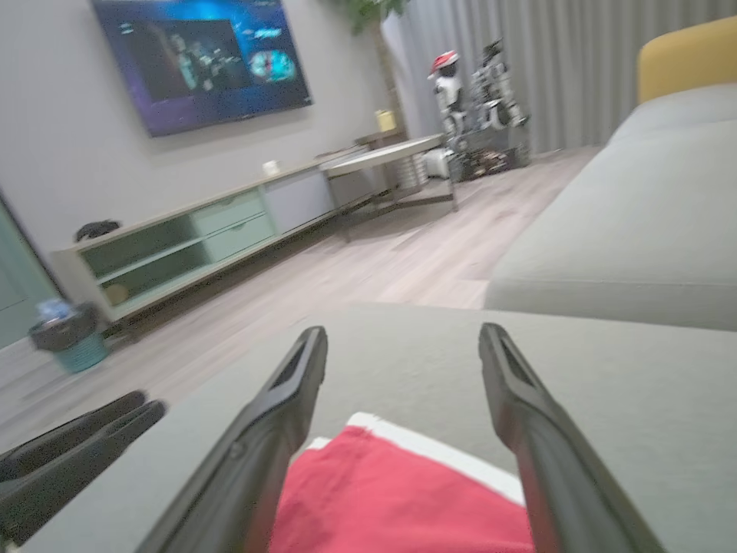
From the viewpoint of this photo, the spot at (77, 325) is 183 cm away.
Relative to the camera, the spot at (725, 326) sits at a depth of 41 cm.
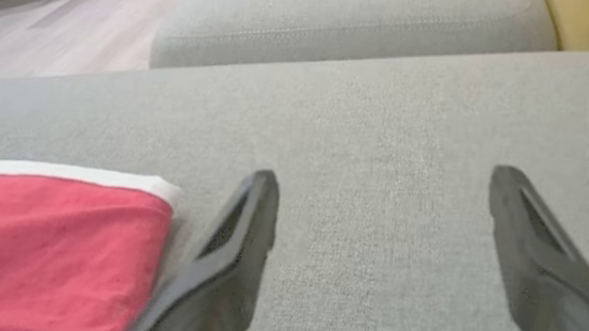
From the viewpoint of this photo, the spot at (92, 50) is 169 cm away.
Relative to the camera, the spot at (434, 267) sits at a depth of 27 cm.
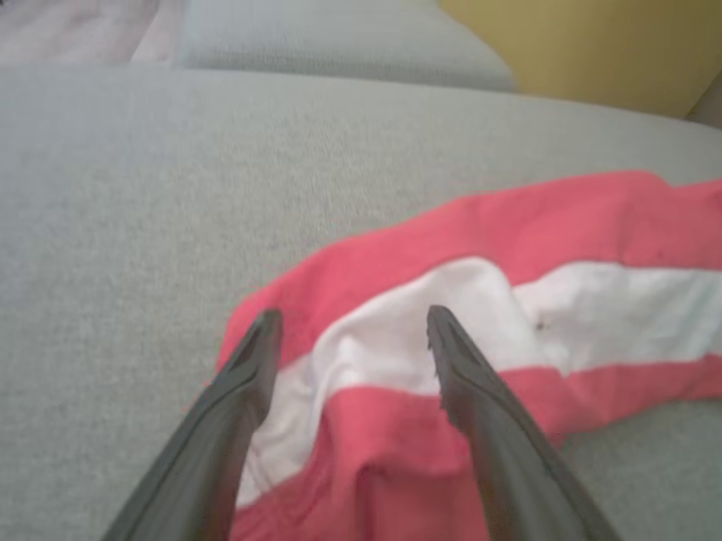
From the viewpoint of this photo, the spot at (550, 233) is 15 cm away.
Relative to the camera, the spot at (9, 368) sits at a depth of 12 cm.
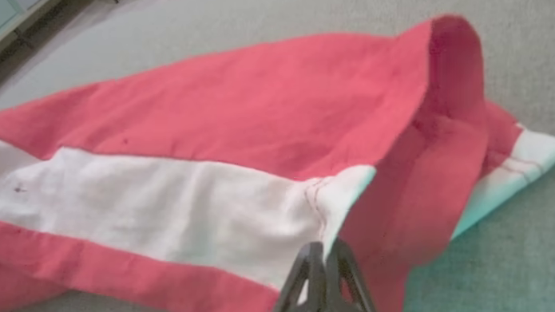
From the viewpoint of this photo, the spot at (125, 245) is 15 cm away.
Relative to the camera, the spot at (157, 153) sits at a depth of 15 cm.
